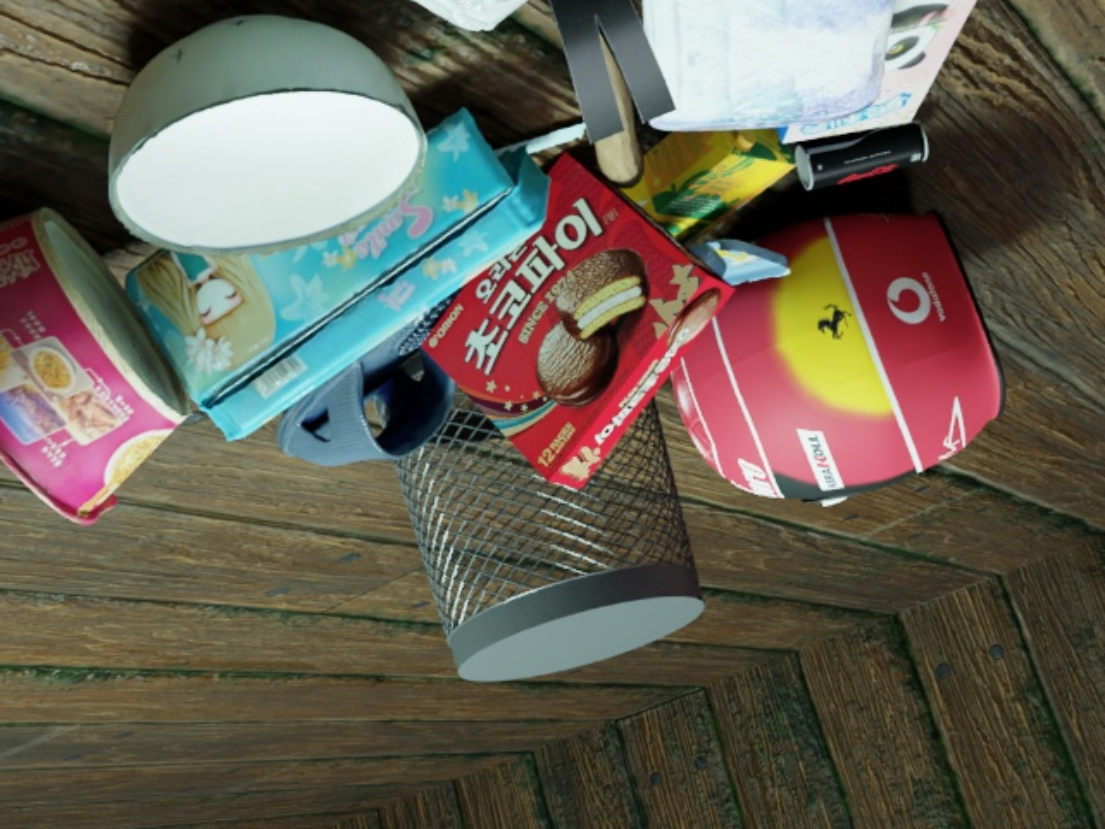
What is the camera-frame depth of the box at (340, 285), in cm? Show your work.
Edges: (168, 361), (530, 149)
True size parallel to the image plane ≈ 23.7 cm
Size in the image = √((530 - 168)² + (361 - 149)²) = 420 px
Focal length ≈ 1580 px
Depth = focal length × true size / size in the image = 1580 × 23.7 / 420 = 89.2 cm
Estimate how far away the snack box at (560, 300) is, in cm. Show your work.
Edges: (654, 221), (498, 432)
True size parallel to the image plane ≈ 15.8 cm
Size in the image = √((654 - 498)² + (432 - 221)²) = 262 px
Depth = focal length × true size / size in the image = 1580 × 15.8 / 262 = 95.3 cm
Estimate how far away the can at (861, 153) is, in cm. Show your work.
Edges: (795, 168), (928, 143)
True size parallel to the image plane ≈ 8.8 cm
Size in the image = √((928 - 795)² + (168 - 143)²) = 135 px
Depth = focal length × true size / size in the image = 1580 × 8.8 / 135 = 103.0 cm
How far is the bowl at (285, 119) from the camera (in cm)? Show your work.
Edges: (110, 141), (425, 143)
True size parallel to the image plane ≈ 15.5 cm
Size in the image = √((425 - 110)² + (143 - 141)²) = 315 px
Depth = focal length × true size / size in the image = 1580 × 15.5 / 315 = 77.7 cm
